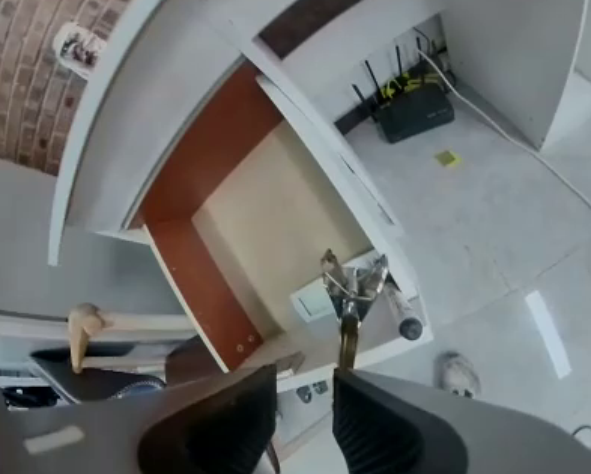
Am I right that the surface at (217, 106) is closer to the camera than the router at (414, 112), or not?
yes
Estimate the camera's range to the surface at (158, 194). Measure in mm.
285 millimeters
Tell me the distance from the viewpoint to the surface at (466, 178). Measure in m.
0.566 meters
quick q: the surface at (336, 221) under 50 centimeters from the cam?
yes
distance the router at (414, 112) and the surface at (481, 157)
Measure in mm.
258 millimeters
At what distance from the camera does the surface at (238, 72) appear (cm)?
19.2 centimeters
